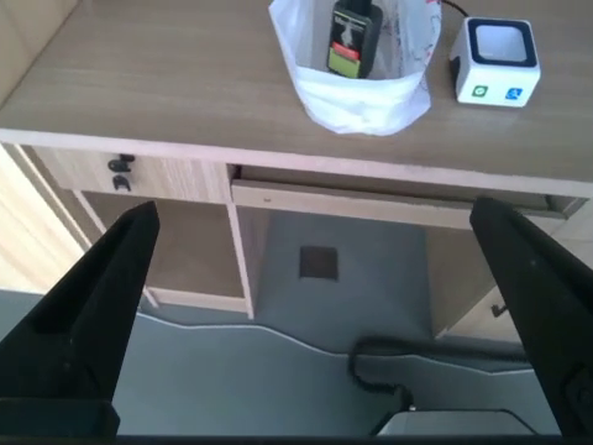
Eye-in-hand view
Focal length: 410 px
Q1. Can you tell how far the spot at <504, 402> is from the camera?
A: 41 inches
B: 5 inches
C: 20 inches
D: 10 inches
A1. A

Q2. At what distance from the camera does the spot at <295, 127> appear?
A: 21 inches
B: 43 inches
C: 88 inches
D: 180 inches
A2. A

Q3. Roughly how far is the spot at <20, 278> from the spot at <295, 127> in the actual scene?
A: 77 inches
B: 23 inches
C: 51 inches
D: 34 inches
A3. D

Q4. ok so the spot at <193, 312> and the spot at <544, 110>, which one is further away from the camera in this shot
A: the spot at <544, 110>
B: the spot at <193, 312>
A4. B

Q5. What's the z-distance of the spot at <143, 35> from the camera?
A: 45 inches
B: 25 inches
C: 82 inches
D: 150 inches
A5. B

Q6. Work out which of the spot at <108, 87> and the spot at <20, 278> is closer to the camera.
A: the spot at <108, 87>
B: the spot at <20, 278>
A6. A

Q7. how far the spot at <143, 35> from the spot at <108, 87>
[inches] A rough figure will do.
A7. 5 inches

